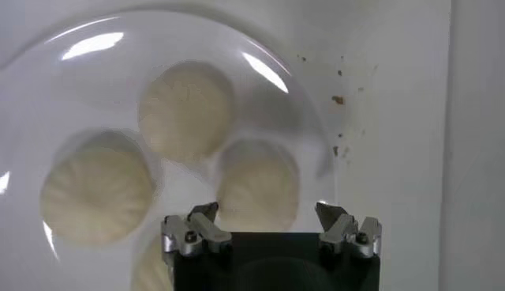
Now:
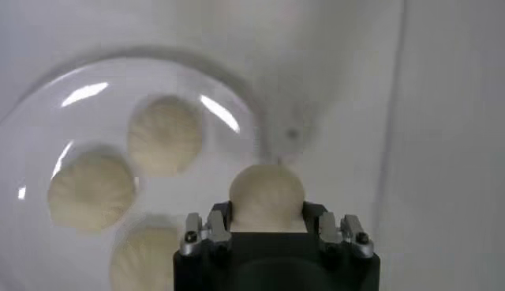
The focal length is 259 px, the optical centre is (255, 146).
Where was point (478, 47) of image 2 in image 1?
out of view
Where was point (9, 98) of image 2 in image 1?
out of view
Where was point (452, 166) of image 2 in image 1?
out of view
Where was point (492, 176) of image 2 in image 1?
out of view
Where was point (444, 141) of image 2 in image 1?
out of view
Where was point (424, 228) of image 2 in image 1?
out of view
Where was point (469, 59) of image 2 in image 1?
out of view
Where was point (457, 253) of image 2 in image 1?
out of view
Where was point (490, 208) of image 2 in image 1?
out of view
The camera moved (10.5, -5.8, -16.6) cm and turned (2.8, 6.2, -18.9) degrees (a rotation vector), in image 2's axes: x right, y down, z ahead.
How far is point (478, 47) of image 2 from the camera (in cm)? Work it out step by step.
In image 1: out of view, so can't triangulate
Estimated depth ≈ 30.5 cm
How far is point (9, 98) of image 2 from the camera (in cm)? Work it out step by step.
In image 1: out of view, so can't triangulate
Estimated depth ≈ 32.0 cm
